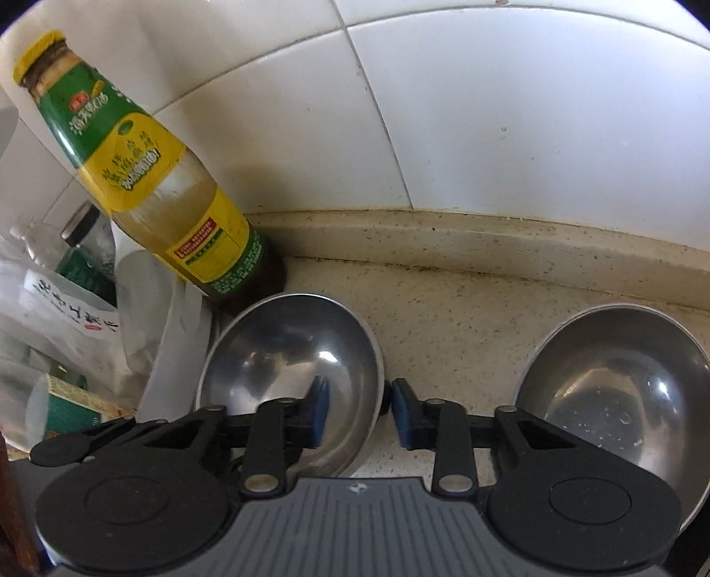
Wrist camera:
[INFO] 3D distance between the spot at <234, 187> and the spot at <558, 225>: 24 centimeters
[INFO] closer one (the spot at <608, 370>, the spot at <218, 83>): the spot at <608, 370>
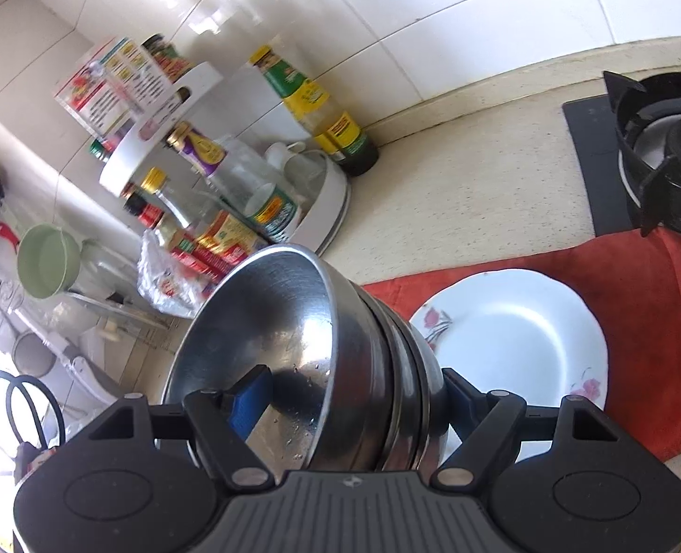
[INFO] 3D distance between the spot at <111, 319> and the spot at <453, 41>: 84 centimeters
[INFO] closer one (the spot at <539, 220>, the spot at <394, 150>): the spot at <539, 220>
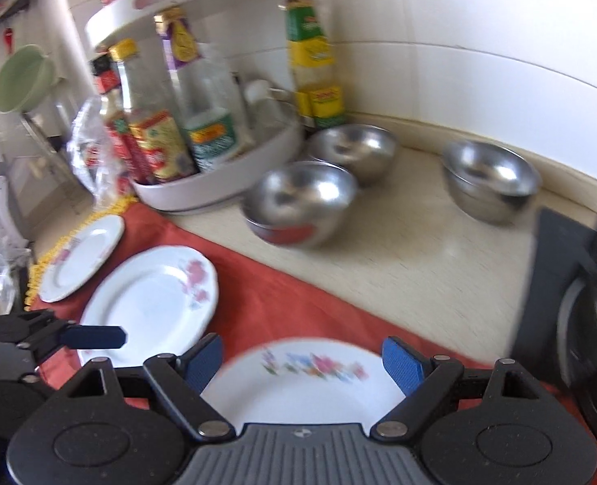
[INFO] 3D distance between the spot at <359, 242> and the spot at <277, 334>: 13 centimeters
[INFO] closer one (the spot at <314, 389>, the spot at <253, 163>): the spot at <314, 389>
